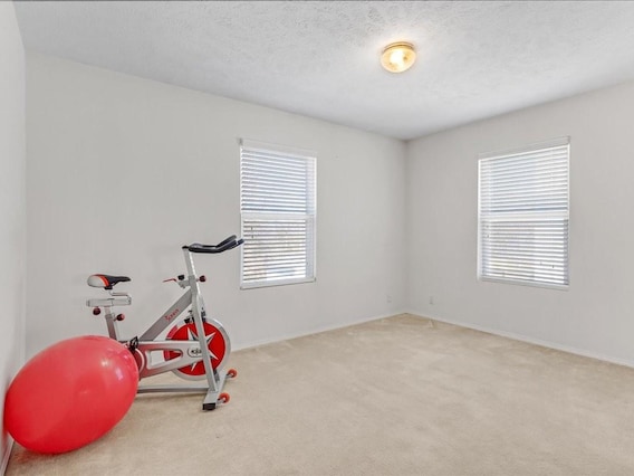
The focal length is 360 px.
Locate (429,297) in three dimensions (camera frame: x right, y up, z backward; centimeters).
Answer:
(156, -83, -486)

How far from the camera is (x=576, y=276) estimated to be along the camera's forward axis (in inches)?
134

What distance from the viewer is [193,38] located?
245 centimetres

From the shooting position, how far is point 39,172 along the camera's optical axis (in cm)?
273

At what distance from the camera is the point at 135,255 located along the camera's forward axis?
3.08 meters

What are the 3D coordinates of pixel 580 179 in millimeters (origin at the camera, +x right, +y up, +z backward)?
(2578, 571, -3369)

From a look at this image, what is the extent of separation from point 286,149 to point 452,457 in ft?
10.4

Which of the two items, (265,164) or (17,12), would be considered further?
(265,164)

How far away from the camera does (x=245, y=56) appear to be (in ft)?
8.85

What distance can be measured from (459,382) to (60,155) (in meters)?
3.56

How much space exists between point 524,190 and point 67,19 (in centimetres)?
425

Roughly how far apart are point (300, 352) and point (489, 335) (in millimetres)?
2180

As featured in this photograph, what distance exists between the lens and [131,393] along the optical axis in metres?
2.07

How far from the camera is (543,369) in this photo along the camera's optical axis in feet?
9.86

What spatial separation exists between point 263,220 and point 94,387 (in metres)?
2.24

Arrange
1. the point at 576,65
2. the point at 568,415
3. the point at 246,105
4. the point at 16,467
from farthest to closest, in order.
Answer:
the point at 246,105 → the point at 576,65 → the point at 568,415 → the point at 16,467

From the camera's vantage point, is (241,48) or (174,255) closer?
(241,48)

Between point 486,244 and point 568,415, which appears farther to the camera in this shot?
point 486,244

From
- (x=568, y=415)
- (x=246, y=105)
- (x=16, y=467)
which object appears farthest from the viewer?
(x=246, y=105)

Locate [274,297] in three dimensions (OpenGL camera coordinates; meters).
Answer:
(-0.46, -0.65, -3.89)

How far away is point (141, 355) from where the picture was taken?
2524 millimetres

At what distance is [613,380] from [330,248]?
2.91 meters

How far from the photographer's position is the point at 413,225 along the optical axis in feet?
16.7
